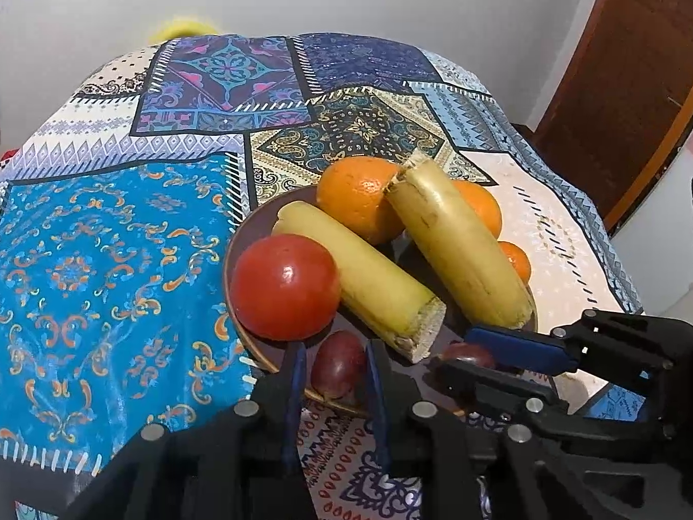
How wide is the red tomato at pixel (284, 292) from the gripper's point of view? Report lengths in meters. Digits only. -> 0.048
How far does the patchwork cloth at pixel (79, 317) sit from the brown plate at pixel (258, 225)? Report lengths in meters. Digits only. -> 0.130
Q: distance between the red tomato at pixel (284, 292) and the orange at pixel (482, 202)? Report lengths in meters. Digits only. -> 0.148
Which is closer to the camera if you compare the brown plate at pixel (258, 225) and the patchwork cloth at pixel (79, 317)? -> patchwork cloth
